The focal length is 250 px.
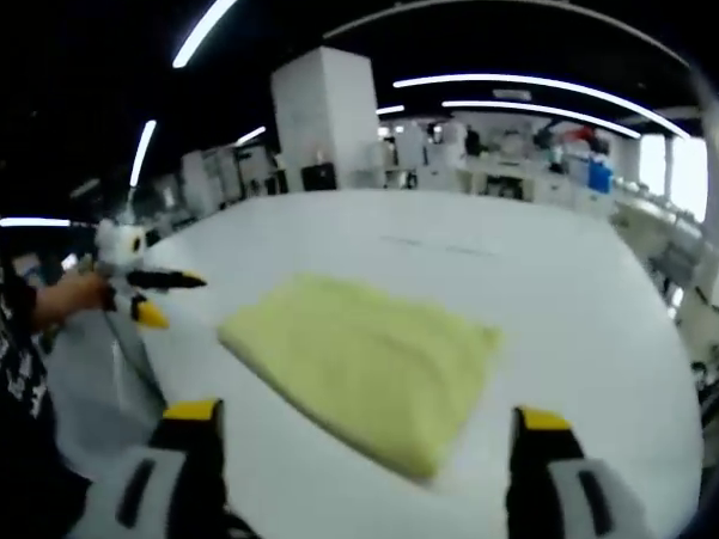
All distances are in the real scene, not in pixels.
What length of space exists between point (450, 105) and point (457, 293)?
6918 mm

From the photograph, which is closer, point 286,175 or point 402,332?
point 402,332

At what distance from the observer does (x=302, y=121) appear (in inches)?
109.13

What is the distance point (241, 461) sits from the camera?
0.556 ft

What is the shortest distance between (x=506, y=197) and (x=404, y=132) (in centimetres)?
308.5

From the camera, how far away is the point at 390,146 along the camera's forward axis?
2668 millimetres

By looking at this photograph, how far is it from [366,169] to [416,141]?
73.0cm

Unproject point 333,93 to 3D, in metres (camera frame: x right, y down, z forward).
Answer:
(-0.325, -2.151, 2.503)

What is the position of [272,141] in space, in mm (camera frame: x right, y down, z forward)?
(-1256, -1871, 3149)

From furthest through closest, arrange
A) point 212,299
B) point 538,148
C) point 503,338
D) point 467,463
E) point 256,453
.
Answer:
point 538,148 > point 212,299 > point 503,338 > point 256,453 > point 467,463

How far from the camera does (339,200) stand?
1181mm

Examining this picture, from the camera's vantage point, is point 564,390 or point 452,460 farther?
point 564,390

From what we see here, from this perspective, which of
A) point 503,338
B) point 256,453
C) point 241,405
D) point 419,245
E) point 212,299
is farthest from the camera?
point 419,245

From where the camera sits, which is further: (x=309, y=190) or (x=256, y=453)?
(x=309, y=190)

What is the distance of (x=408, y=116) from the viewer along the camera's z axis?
5.882 m

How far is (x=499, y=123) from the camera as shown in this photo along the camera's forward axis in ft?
15.858

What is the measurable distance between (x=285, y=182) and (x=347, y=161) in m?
1.088

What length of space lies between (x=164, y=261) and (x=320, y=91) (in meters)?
2.686

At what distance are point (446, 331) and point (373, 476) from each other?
0.197 meters

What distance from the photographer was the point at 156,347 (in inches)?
13.39

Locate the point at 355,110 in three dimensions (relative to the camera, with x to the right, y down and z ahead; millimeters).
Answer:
(-56, -2119, 2855)

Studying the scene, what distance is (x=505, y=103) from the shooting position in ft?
14.613

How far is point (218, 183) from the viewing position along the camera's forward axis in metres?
5.230
